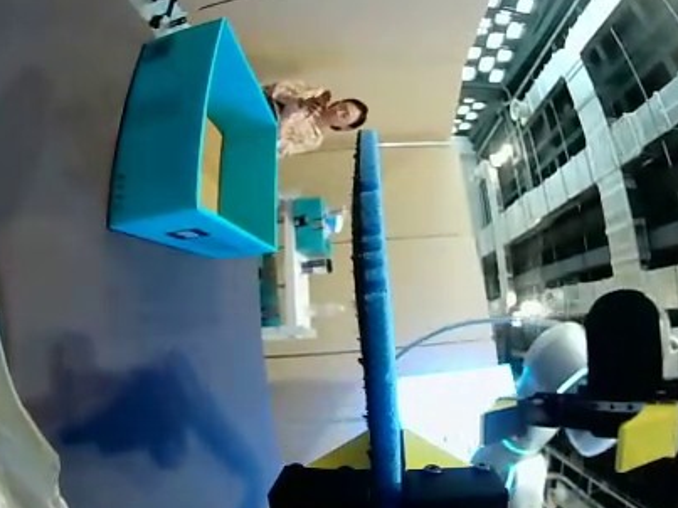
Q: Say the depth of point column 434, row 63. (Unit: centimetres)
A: 213 centimetres
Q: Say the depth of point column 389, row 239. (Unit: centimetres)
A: 254 centimetres
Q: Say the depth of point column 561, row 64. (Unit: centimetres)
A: 380 centimetres
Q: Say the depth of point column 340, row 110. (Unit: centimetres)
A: 194 centimetres
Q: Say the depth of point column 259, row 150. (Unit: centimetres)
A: 77 centimetres
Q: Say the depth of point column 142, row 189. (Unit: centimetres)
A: 39 centimetres
